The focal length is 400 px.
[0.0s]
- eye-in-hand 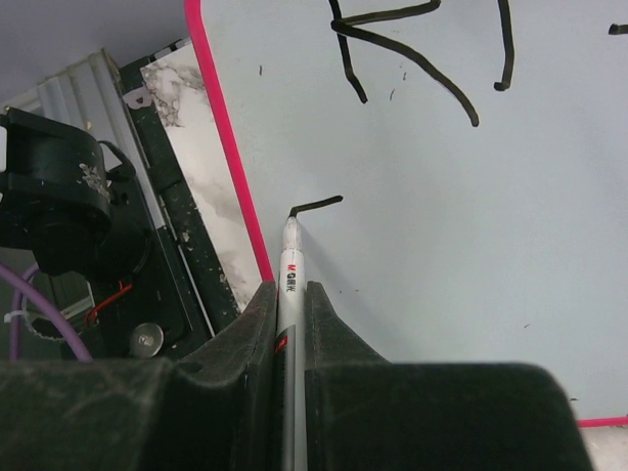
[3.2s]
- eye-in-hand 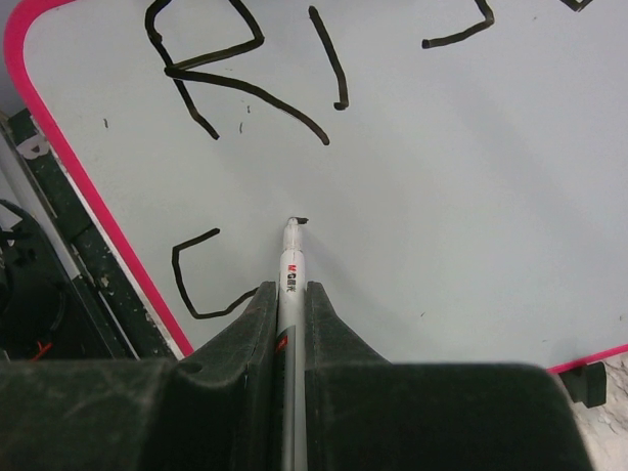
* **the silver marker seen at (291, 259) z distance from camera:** 15.5 cm.
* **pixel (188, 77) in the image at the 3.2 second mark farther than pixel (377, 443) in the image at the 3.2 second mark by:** 12.0 cm.
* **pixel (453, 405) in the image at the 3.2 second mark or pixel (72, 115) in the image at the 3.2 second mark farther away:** Pixel (72, 115) in the image at the 3.2 second mark.
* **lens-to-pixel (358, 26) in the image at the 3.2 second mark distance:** 15.2 cm.
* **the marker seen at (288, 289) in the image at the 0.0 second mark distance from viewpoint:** 13.9 cm.
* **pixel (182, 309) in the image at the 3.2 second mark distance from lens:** 19.8 cm.
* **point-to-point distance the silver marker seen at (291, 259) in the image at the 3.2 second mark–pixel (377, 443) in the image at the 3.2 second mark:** 12.5 cm.
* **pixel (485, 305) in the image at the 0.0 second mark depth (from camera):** 20.4 cm.
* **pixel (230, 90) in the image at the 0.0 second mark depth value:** 15.7 cm.
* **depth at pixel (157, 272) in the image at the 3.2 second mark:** 18.7 cm.
